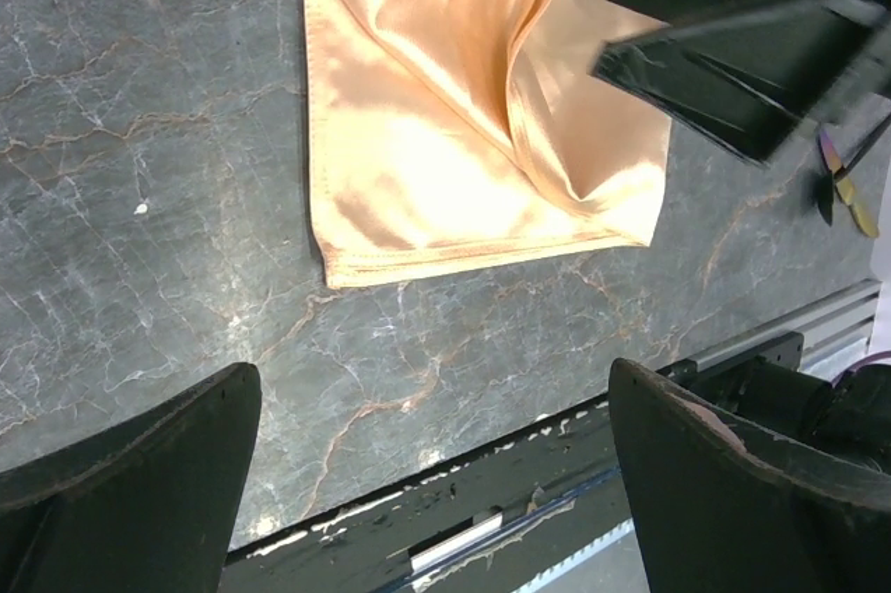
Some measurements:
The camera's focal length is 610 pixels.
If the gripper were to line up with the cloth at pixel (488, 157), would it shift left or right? right
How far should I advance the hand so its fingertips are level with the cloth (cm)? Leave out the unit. 17.1
